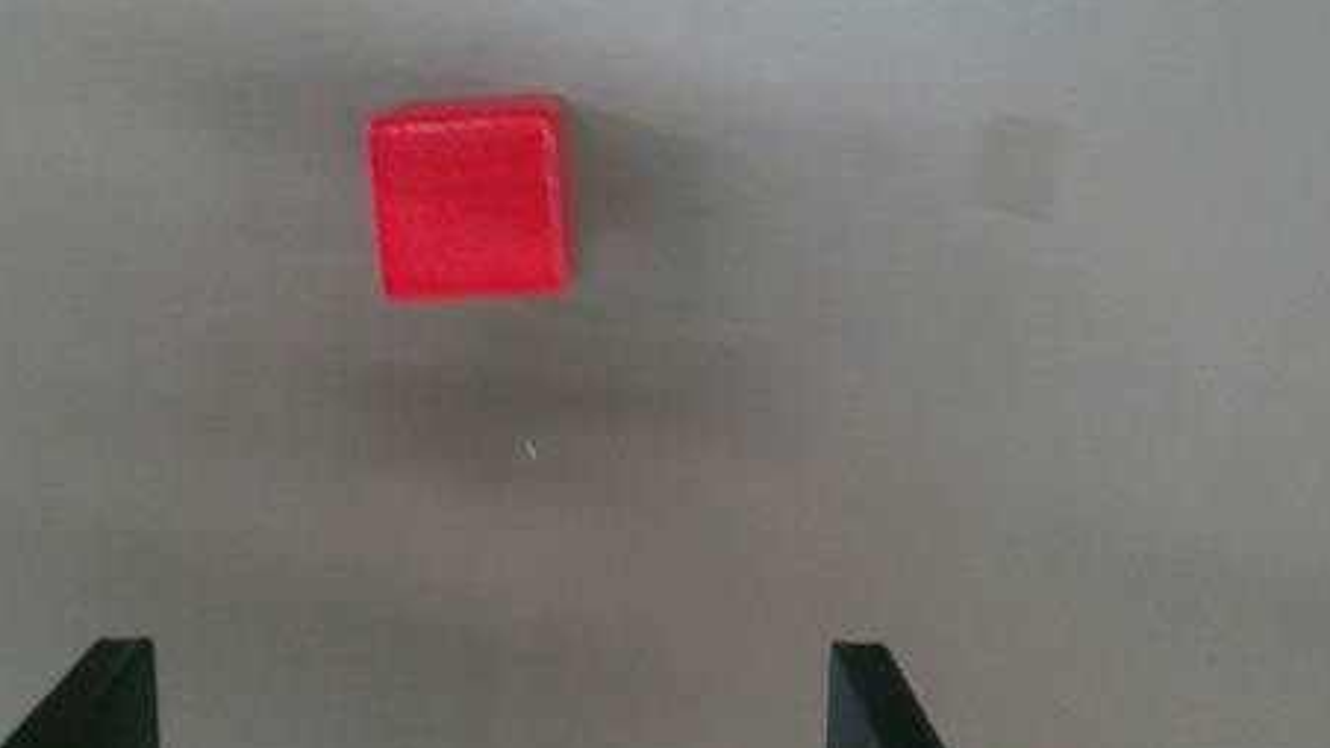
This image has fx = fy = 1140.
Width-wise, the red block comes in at 2.1 inches.
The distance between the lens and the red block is 12.1 inches.
